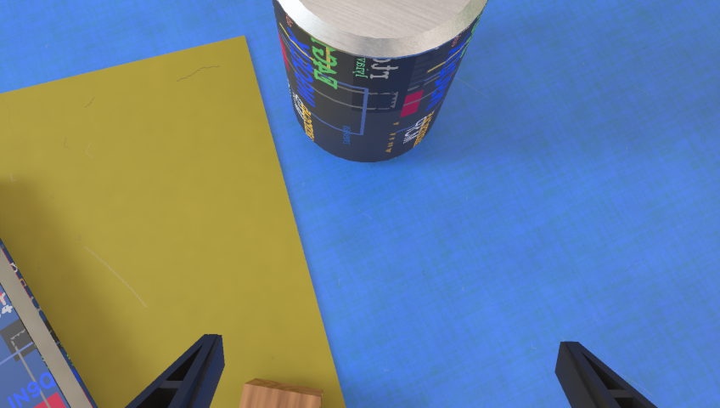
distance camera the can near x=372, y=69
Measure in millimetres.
Roughly 171 millimetres
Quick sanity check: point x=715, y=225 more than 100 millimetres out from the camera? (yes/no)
Yes
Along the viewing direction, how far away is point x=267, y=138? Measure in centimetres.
Roughly 26.7 centimetres
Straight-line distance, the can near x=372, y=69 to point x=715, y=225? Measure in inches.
Roughly 7.9 inches
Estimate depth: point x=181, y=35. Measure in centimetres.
Roughly 28.0 centimetres
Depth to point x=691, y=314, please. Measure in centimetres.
Roughly 25.6 centimetres
